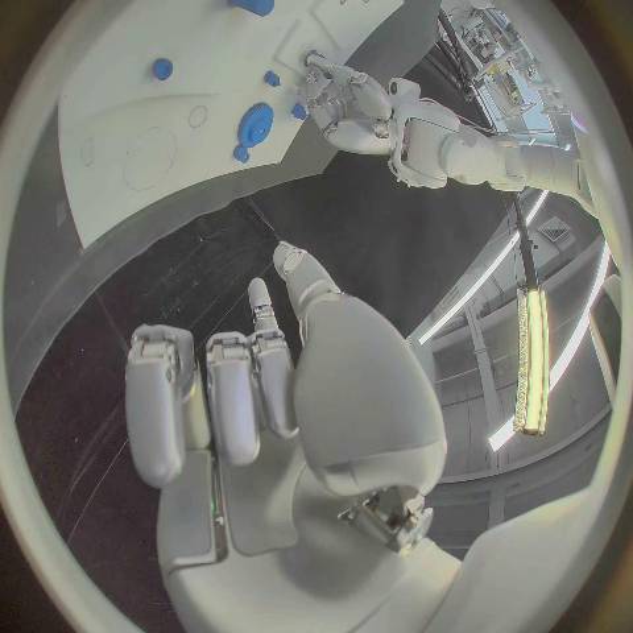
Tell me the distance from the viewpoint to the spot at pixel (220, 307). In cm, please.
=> 74.1
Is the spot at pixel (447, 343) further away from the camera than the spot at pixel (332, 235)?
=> yes
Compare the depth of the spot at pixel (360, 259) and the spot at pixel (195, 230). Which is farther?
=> spot at pixel (360, 259)
